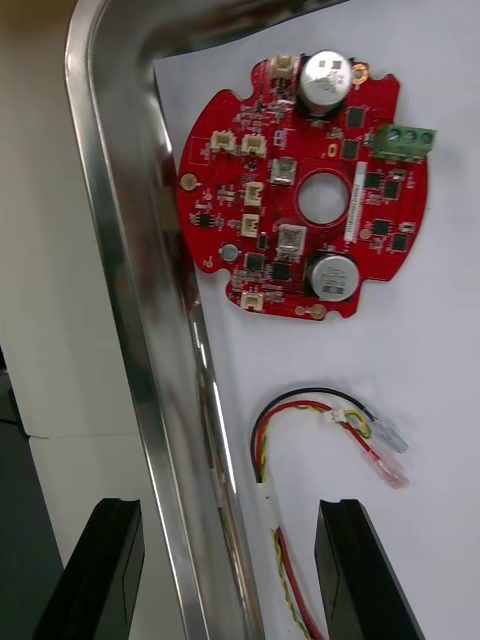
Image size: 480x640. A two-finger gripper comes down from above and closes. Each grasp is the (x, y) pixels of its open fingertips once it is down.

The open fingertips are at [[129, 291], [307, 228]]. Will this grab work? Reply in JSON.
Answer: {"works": false, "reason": "finger_hits_object"}

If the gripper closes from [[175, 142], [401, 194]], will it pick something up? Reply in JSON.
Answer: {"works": true}

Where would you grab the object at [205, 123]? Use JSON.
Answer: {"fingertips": [[183, 123], [403, 212]]}

